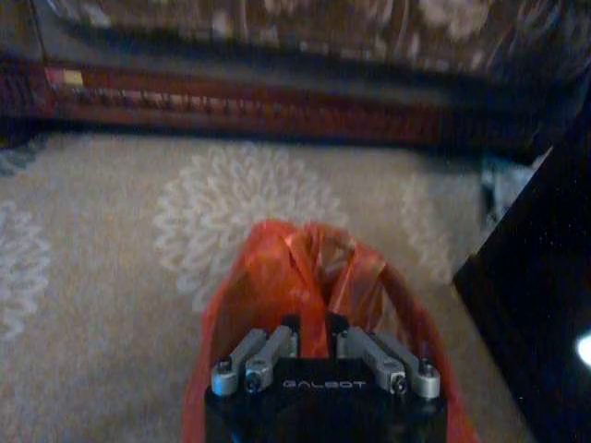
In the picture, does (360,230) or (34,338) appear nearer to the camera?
(34,338)

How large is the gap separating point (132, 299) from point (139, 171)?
0.27 metres

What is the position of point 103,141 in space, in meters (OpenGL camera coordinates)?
(-0.469, 0.147, -0.712)

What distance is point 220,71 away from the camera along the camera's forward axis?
0.65 meters

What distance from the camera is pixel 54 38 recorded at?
542 millimetres

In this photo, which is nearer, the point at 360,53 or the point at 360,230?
the point at 360,53

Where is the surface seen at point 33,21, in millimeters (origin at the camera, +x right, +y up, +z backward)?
(-463, 263, -520)

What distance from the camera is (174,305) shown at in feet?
1.74

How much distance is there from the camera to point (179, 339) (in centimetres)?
50.2

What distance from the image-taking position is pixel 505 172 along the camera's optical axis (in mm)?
1093

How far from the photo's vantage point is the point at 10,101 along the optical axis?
0.56m

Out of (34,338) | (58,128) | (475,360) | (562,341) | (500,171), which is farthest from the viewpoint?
(500,171)

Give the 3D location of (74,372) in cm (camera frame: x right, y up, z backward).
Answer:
(-33.4, -16.5, -43.9)

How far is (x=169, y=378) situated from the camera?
1.524 feet

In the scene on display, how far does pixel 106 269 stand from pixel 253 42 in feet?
1.35

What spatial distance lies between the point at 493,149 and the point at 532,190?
2.175 ft

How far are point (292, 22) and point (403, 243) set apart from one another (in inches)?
18.60

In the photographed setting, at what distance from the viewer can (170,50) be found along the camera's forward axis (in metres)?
0.60

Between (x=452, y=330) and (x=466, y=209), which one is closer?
(x=452, y=330)

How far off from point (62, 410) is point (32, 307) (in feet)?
0.49

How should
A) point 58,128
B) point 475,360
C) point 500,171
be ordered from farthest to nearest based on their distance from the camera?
point 500,171 > point 58,128 > point 475,360

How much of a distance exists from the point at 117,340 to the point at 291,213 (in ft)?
1.33

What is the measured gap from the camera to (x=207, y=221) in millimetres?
658
